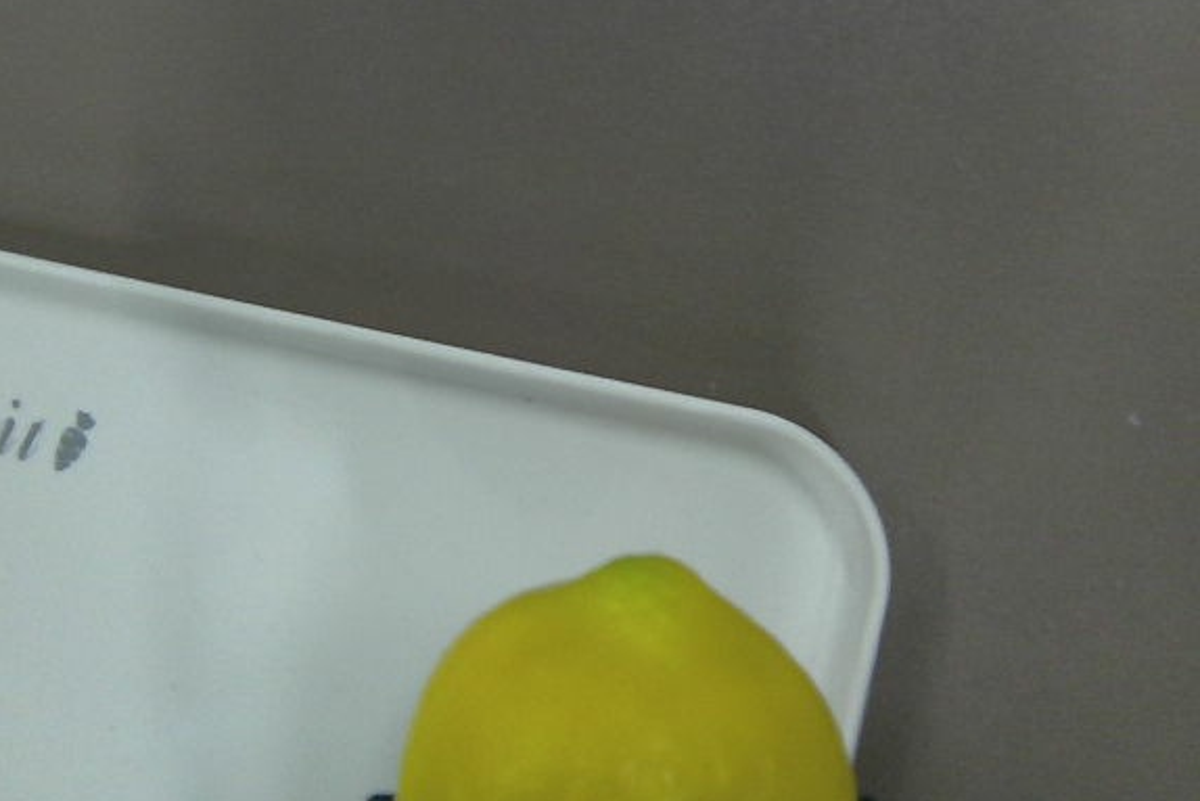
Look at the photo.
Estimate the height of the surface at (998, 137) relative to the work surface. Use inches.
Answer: 0.0
